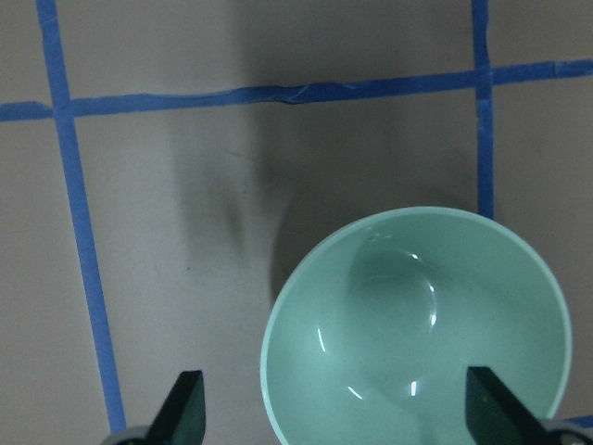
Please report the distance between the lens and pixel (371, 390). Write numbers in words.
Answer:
twenty-six centimetres
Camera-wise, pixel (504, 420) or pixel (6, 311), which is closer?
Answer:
pixel (504, 420)
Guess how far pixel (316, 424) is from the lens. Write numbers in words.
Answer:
twenty-three centimetres
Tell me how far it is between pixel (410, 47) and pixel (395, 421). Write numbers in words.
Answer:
twenty-one centimetres
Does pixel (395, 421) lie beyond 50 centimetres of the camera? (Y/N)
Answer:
N
